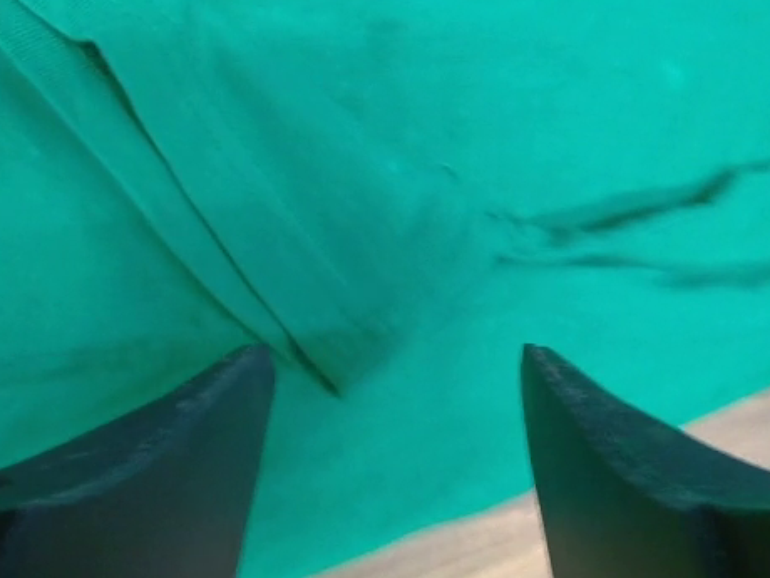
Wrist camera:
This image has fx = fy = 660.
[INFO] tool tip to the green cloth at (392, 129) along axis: 0.075 m.
